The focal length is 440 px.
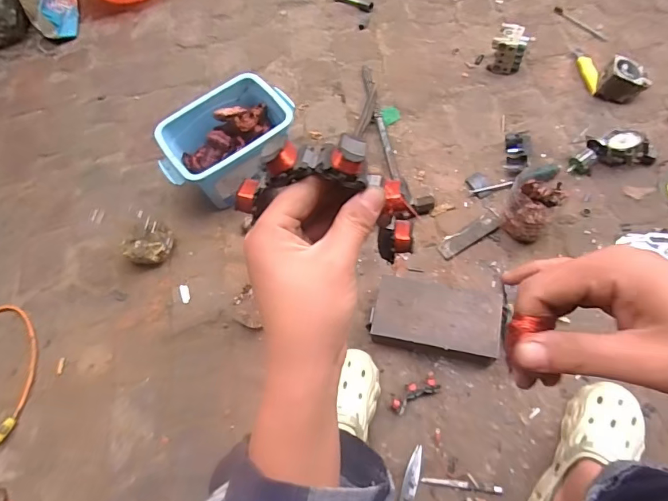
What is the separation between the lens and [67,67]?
4.068 ft

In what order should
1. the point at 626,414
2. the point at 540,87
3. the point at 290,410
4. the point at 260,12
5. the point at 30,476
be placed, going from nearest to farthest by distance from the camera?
the point at 290,410 < the point at 626,414 < the point at 30,476 < the point at 540,87 < the point at 260,12

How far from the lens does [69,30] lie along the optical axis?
49.84 inches

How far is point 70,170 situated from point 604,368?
4.011 feet

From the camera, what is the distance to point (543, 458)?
2.388 feet

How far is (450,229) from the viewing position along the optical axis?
35.64 inches

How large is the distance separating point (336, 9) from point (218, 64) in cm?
35.1

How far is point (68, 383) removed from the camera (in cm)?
89.0

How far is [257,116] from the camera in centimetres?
95.2

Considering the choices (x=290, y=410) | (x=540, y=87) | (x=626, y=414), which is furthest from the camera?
(x=540, y=87)

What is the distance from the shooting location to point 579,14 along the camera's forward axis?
103.6 cm

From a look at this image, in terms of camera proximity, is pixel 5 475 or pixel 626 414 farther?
pixel 5 475

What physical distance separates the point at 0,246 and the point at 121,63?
0.56m

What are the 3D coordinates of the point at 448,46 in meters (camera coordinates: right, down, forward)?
(0.282, -0.500, 1.089)

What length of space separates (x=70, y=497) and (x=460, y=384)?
0.73 m

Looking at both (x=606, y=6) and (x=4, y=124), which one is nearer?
(x=606, y=6)

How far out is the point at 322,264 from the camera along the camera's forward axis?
0.24 m

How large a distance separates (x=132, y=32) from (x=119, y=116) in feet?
0.96

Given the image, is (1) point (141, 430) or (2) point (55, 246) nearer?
(1) point (141, 430)

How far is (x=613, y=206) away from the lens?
33.85 inches

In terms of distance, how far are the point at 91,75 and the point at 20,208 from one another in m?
0.41

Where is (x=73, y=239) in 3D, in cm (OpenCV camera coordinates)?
(-60.8, -2.6, 103.3)

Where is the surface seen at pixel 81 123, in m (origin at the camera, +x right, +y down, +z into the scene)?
(-0.648, -0.326, 1.139)
